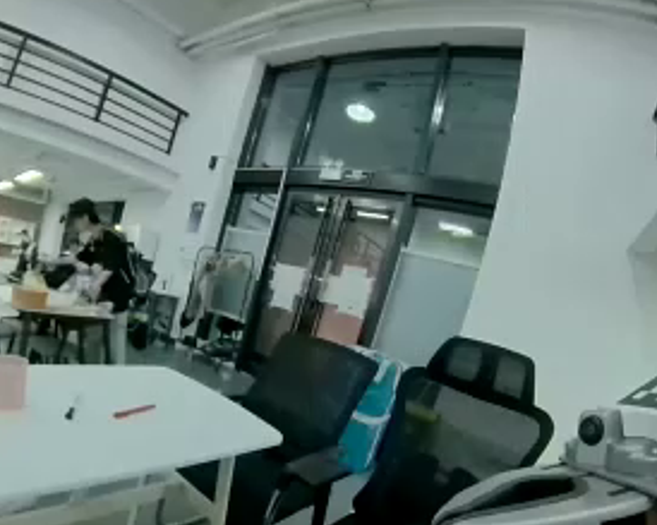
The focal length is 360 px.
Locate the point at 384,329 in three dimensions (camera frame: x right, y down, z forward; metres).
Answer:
(0.623, 0.708, 3.944)

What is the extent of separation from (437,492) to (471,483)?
11.5cm

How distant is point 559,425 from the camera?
2.69 m

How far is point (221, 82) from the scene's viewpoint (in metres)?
5.75

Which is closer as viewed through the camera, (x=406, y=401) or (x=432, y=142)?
(x=406, y=401)

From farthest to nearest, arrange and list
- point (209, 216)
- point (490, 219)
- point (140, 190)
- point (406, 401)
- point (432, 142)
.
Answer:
1. point (140, 190)
2. point (209, 216)
3. point (432, 142)
4. point (490, 219)
5. point (406, 401)

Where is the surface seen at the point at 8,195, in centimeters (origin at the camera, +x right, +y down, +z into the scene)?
(-573.9, -169.6, 543.7)

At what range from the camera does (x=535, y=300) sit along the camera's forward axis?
3047 millimetres

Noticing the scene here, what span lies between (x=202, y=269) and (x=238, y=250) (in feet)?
1.89

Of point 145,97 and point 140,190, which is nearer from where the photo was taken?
point 145,97

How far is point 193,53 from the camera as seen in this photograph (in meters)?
5.88

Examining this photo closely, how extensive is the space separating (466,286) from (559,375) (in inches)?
49.66

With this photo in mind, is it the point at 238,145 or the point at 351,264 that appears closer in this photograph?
the point at 351,264

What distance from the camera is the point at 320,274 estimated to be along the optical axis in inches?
175.54

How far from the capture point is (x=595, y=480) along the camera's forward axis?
0.15 metres

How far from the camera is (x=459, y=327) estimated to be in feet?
11.85

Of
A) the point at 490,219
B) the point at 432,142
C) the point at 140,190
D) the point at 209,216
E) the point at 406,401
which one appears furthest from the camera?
the point at 140,190

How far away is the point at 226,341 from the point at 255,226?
5.462ft

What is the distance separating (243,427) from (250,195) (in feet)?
15.71

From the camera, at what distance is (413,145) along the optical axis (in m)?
4.44

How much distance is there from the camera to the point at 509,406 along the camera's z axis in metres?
1.10

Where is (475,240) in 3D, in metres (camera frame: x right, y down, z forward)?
(1.527, -0.268, 3.864)

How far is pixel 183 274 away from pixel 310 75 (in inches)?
137.46
